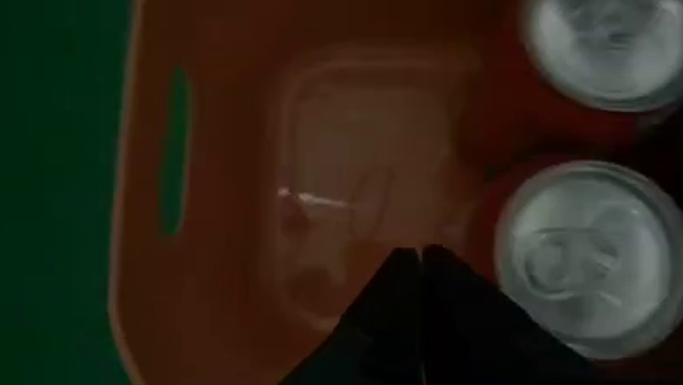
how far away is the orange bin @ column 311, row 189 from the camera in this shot 10.7in from the camera.
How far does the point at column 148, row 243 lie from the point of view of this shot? About 7.4in.
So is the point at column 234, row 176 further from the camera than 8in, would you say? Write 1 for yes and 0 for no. 1
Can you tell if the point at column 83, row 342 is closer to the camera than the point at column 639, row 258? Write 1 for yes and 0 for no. 0
